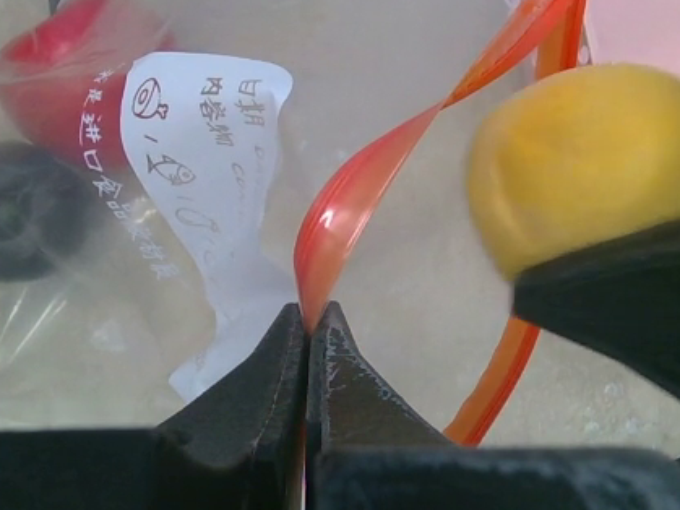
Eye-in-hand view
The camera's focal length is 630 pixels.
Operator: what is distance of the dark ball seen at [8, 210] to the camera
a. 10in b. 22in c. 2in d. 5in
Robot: a
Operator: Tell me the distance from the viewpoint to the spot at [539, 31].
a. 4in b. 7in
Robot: b
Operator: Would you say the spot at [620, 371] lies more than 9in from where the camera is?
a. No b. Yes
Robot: b
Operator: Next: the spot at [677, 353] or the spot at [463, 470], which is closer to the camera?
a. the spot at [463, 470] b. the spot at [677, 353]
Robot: a
